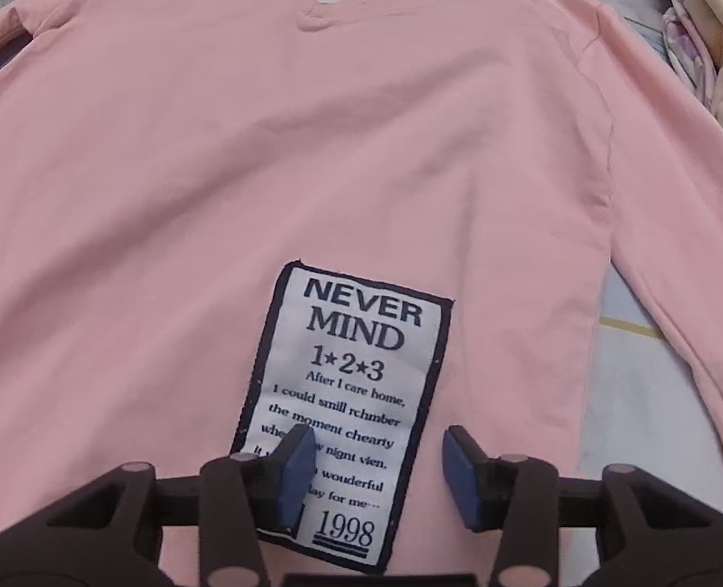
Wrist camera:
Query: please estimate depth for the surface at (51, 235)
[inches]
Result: I'd say 7.6 inches.
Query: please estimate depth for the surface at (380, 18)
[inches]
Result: I'd say 11.3 inches.
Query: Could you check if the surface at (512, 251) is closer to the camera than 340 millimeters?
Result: yes
